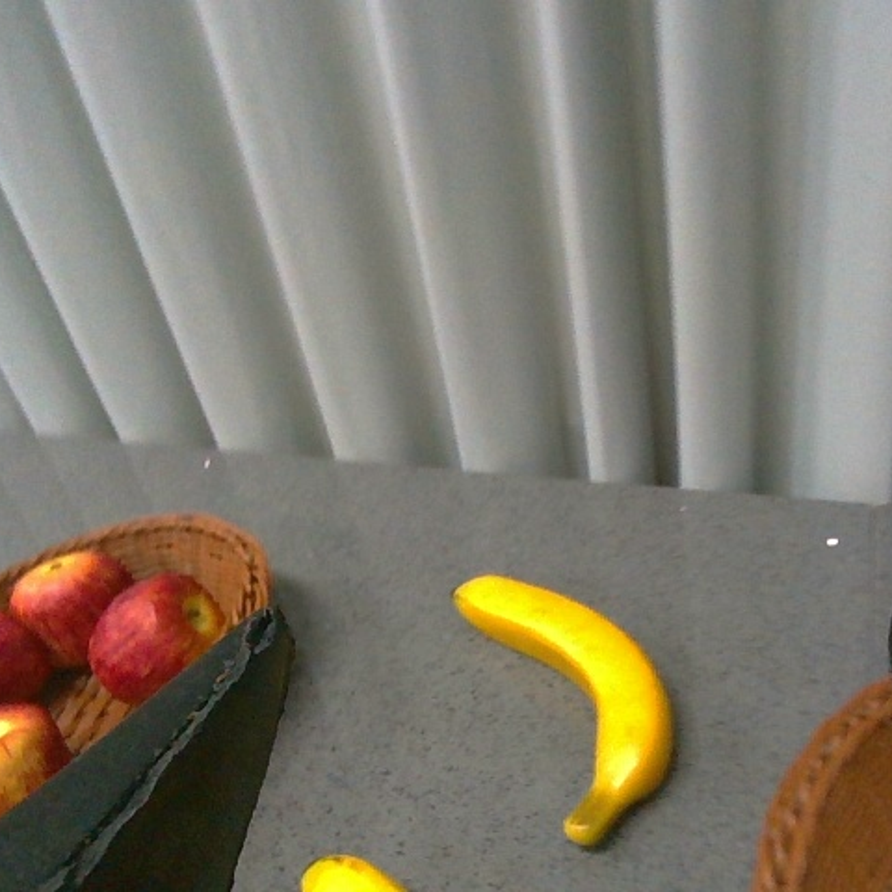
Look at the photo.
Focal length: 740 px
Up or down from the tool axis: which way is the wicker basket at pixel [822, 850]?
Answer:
It's down.
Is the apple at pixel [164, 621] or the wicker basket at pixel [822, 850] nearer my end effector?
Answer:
The wicker basket is the nearer one.
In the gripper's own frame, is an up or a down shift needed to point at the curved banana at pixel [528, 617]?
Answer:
Go down.
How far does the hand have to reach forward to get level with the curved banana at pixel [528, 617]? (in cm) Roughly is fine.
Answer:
Approximately 26 centimetres.
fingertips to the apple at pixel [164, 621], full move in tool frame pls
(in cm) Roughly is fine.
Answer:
It's 20 centimetres to the left, 22 centimetres down and 24 centimetres forward.
